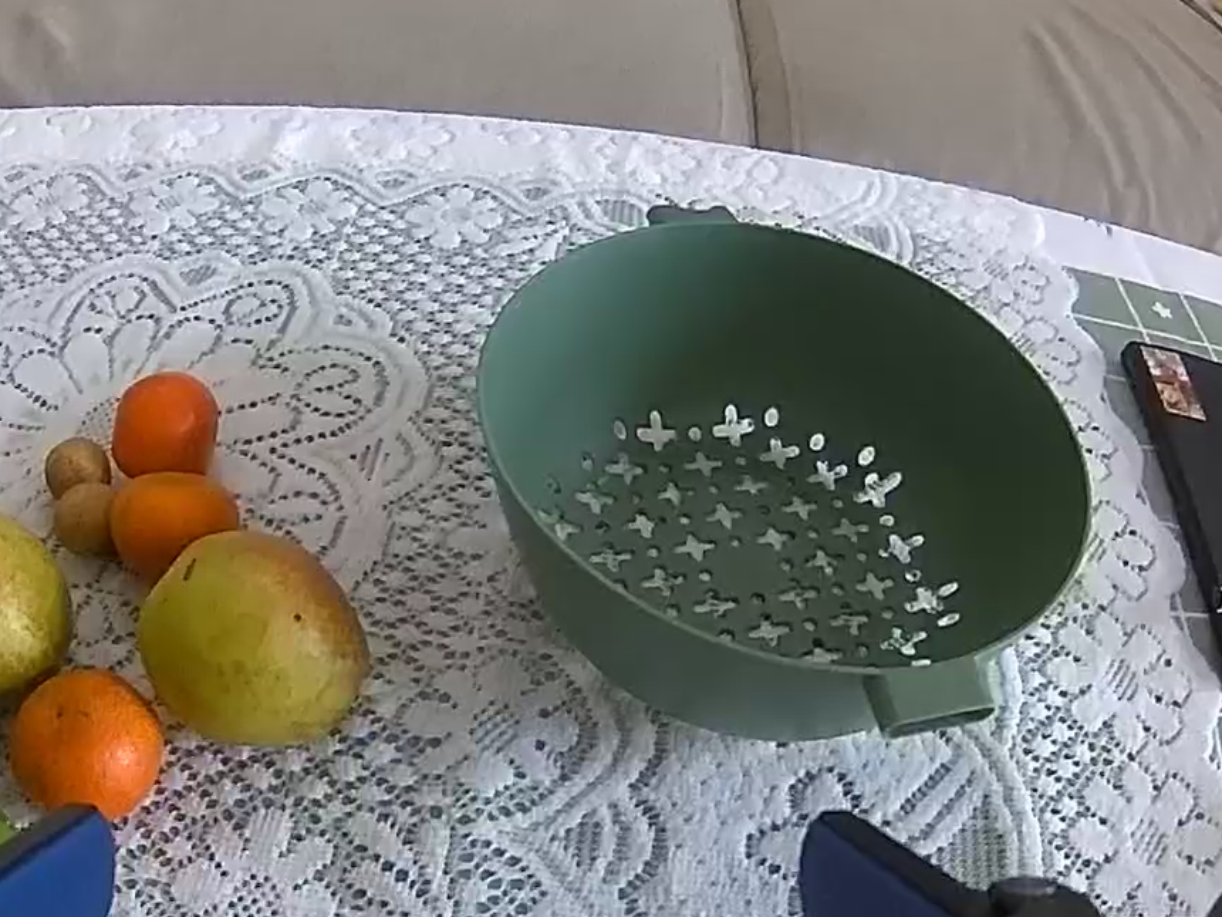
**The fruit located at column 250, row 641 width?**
Side to side, the width of the fruit located at column 250, row 641 is about 6.5 centimeters.

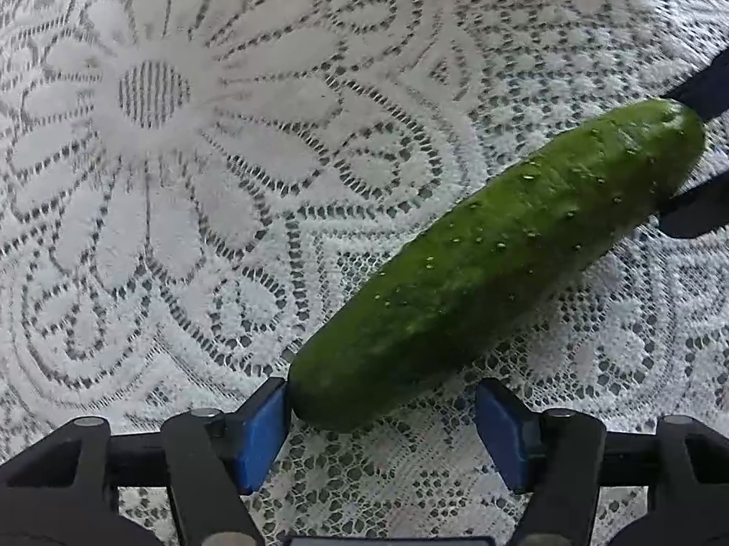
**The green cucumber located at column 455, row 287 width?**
Side to side, the width of the green cucumber located at column 455, row 287 is about 3.3 centimeters.

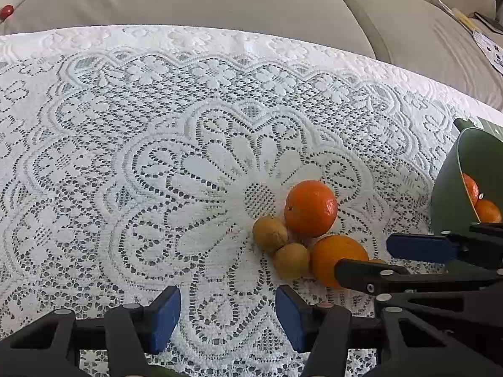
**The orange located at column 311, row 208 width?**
Side to side, the width of the orange located at column 311, row 208 is about 4.0 centimeters.

